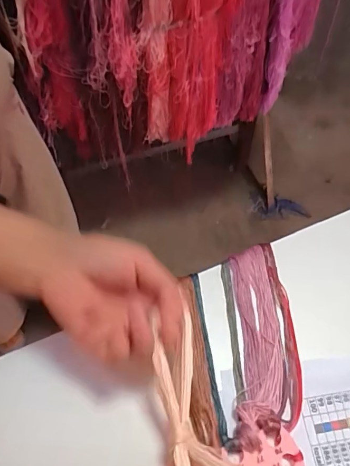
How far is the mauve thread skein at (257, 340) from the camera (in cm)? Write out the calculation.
Opposite edges: (254, 246), (274, 415)
Actual size ~ 15.2 cm
Apparent size = sqrt((274 - 254)**2 + (415 - 246)**2) = 170 px
Focal length ~ 400 px
Depth = focal length * actual size / apparent size = 400 * 15.2 / 170 = 35.8 cm
